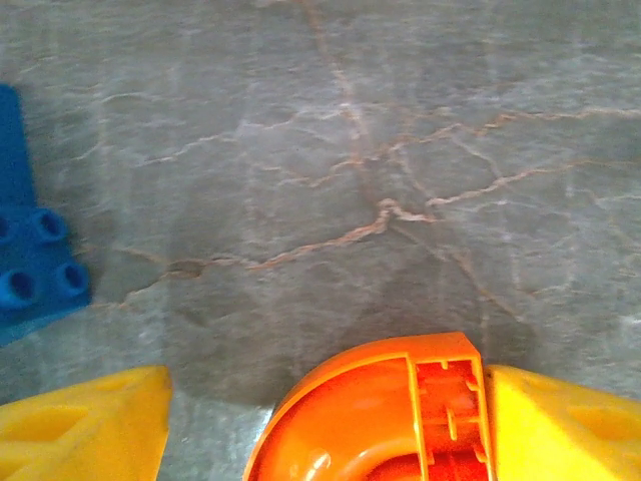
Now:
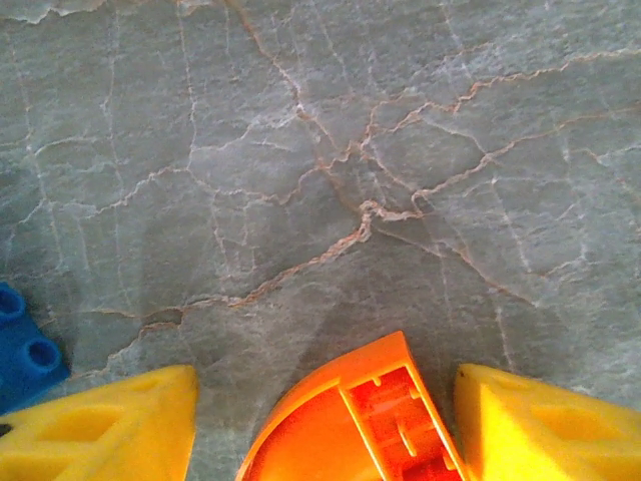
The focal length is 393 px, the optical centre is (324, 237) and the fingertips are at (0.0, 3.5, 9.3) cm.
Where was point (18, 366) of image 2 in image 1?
[52, 282]
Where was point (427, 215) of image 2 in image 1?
[438, 221]
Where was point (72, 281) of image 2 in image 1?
[111, 219]
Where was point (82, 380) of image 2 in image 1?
[102, 309]
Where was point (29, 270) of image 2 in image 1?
[75, 202]
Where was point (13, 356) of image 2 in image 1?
[49, 272]
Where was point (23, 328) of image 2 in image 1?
[60, 251]
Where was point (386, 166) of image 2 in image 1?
[410, 172]
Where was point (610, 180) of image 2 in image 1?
[604, 222]
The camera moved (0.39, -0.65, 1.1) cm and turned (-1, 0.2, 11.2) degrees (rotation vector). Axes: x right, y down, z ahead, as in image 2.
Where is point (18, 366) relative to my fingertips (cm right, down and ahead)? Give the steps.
In image 1: (52, 282)
Lens distortion: small
Without the rotation = (52, 282) rotated by (1, -0.2, -11.2) degrees = (64, 327)
Shift in x = 64 - 18 = 46 px
Pixels from centre = 64 - 324 = -260 px
Depth = (focal length * move right - pixels from centre * move ahead) / shift = (393 * 0.39 - (-260) * 1.1) / 46 = (153.27 - (-286)) / 46 = 439.27 / 46 = 9.5 cm
Right of the camera = (x - centre x) * depth / focal length = (18 - 324) * 9.5 / 393 = -7.4 cm
Down from the camera = (y - centre y) * depth / focal length = (366 - 237) * 9.5 / 393 = 3.1 cm
Offset = (right, down, depth) - fingertips = (-7.4, 3.1, 9.5) - (0.0, 3.5, 9.3) = (-7.4, -0.4, 0.2) cm
Between the fingers? no
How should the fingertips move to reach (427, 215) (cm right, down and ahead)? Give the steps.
In image 1: (438, 221)
Lens distortion: small
Without the rotation = (438, 221) rotated by (1, -0.2, -11.2) degrees = (431, 192)
Shift in y = 192 - 215 = -23 px
Pixels from centre = 192 - 237 = -45 px
Depth = (focal length * move down - pixels from centre * move ahead) / shift = (393 * (-0.65) - (-45) * 1.1) / (-23) = (-255.45 - (-49.5)) / (-23) = -205.95 / (-23) = 9.0 cm
Right of the camera = (x - centre x) * depth / focal length = (427 - 324) * 9.0 / 393 = 2.4 cm
Down from the camera = (y - centre y) * depth / focal length = (215 - 237) * 9.0 / 393 = -0.5 cm
Offset = (right, down, depth) - fingertips = (2.4, -0.5, 9.0) - (0.0, 3.5, 9.3) = (2.4, -4.0, -0.3) cm
Between the fingers? no
